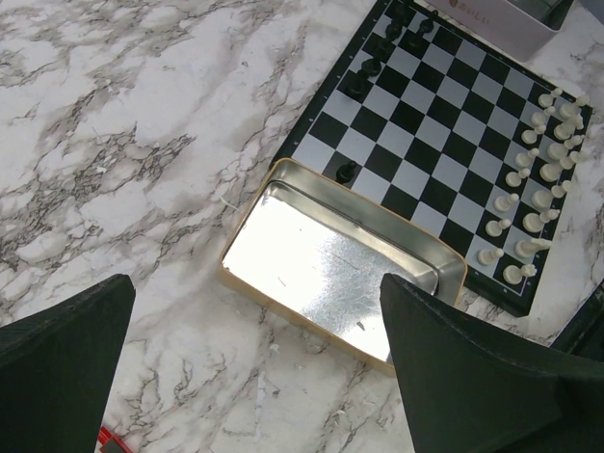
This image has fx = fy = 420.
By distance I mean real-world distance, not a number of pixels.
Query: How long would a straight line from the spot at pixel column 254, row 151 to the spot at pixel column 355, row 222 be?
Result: Looks like 12.0 centimetres.
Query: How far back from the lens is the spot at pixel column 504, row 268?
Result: Approximately 41.4 centimetres.
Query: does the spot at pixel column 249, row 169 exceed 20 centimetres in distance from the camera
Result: yep
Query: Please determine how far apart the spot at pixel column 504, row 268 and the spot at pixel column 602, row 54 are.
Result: Close to 36.8 centimetres.
